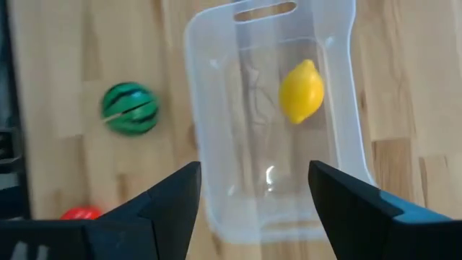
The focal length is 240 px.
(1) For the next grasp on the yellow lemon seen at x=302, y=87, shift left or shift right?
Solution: right
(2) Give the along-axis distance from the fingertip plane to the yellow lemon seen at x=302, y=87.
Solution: 139 mm
